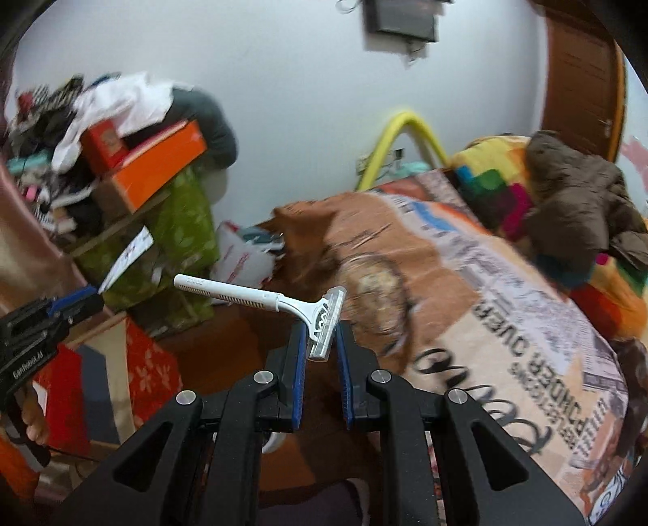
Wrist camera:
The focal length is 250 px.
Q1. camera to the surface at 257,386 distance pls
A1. It's 7.3 cm away.

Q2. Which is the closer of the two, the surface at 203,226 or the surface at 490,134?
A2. The surface at 203,226 is closer.

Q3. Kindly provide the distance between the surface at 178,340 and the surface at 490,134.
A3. Roughly 244.0 cm.

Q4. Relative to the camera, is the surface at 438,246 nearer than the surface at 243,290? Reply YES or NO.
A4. NO

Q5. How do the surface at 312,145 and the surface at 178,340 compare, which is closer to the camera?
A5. The surface at 178,340 is closer.

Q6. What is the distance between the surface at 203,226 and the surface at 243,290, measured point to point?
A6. ~58.8 cm

